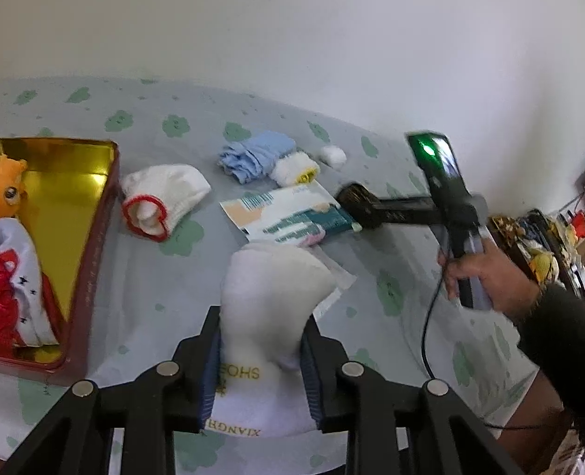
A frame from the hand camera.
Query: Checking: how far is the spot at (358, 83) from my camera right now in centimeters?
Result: 54.8 cm
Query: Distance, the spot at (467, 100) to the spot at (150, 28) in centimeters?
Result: 75.5 cm
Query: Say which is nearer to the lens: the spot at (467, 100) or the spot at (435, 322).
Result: the spot at (435, 322)
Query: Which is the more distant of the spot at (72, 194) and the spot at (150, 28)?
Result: the spot at (150, 28)
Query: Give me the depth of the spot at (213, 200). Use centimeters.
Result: 31.7 cm
